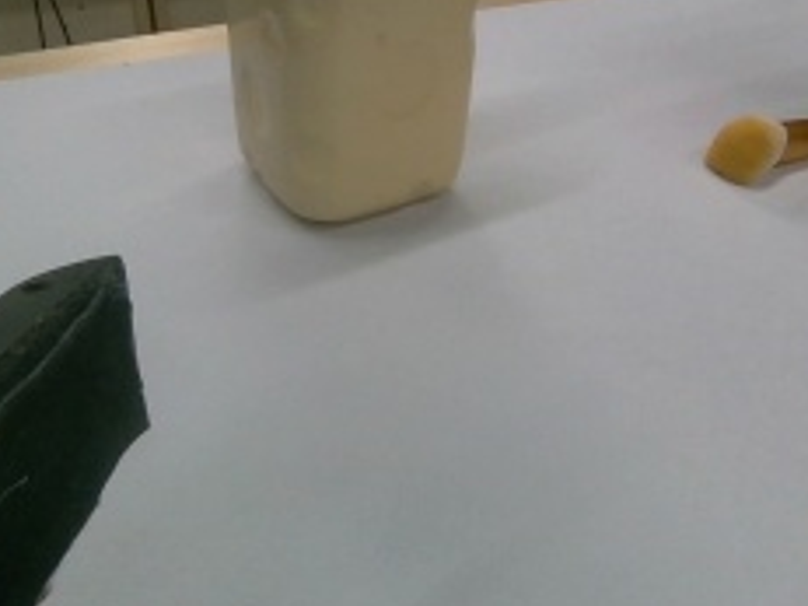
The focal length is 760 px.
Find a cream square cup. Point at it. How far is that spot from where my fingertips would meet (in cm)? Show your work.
Where the fingertips would meet: pixel (479, 285), depth ≈ 11.4 cm
Cream square cup: pixel (348, 19), depth ≈ 25.6 cm
Forward = object depth − fingertip depth = 25.6 − 11.4 = 14.2 cm
Right of the fingertips ≈ -3.2 cm
Down from the fingertips ≈ -8.0 cm
Distance = √(forward² + right² + down²) = √(14.2² + (-3.2)² + (-8.0)²) = 16.6 cm
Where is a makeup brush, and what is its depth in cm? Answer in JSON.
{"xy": [760, 141], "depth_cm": 35.1}
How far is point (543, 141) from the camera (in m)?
0.382
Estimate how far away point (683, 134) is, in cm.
39.7
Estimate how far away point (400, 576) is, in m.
0.187
